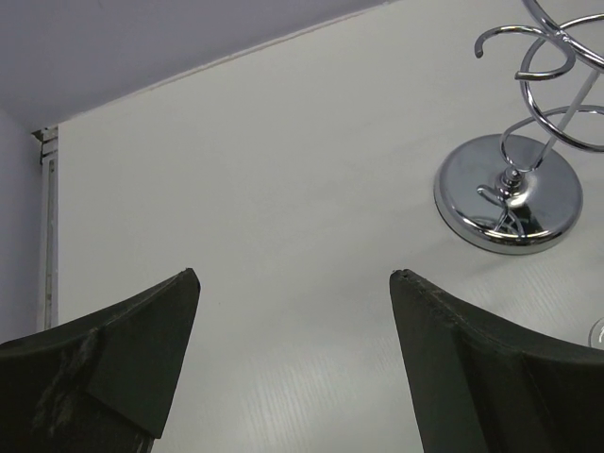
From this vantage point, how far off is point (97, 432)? 91 millimeters
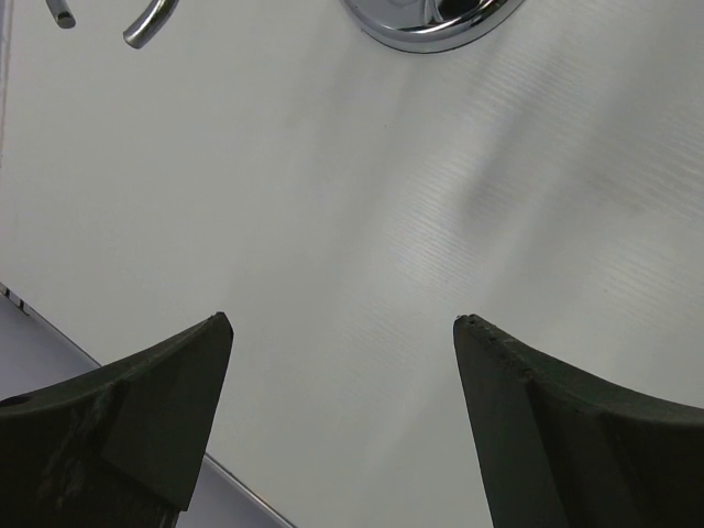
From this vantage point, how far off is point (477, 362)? 116 millimeters
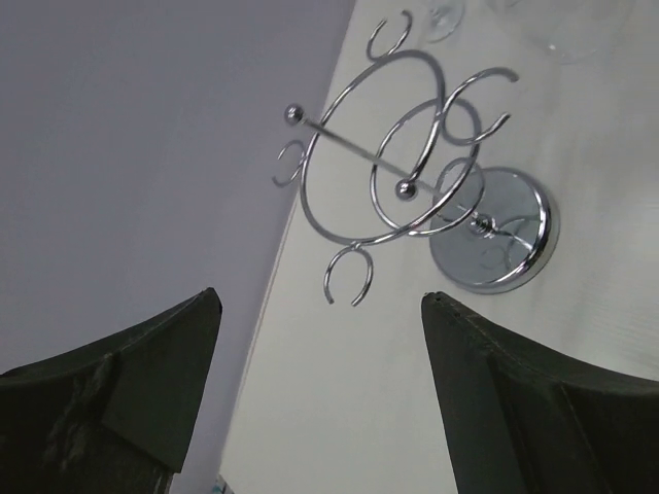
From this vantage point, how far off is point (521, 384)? 69 millimeters
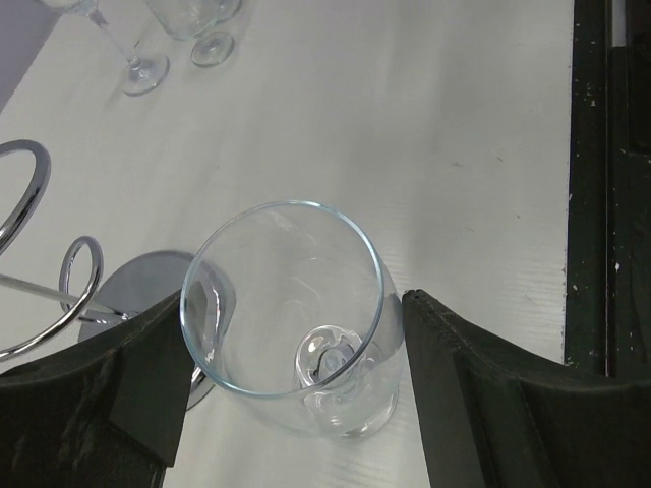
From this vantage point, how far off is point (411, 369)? 141 millimeters
